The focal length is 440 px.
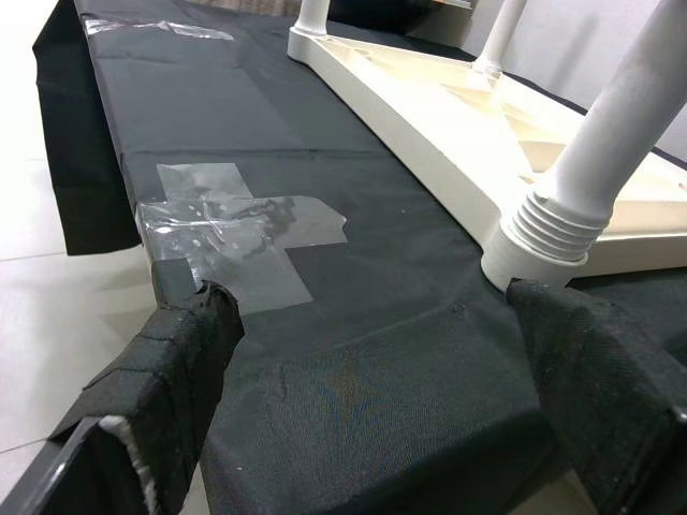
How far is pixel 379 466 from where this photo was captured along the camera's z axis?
0.170 metres

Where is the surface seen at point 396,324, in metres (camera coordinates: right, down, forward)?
(0.026, 0.036, 0.234)

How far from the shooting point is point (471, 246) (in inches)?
12.35

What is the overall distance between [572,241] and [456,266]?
70 millimetres

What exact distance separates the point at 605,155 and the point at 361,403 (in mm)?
180

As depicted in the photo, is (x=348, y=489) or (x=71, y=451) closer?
(x=71, y=451)

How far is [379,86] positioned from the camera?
486mm

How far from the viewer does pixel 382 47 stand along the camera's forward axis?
0.617m

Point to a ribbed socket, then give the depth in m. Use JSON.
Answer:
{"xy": [541, 231], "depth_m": 0.254}

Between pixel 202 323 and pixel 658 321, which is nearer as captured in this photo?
pixel 202 323

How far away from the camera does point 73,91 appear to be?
690mm

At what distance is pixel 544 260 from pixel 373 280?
0.101 meters

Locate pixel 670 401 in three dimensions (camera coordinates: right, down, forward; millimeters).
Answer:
(45, 20, 61)

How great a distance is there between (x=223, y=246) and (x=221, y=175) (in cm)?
7.6

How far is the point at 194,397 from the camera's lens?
7.8 cm

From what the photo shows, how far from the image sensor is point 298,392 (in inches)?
7.26

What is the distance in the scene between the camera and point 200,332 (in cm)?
8.1
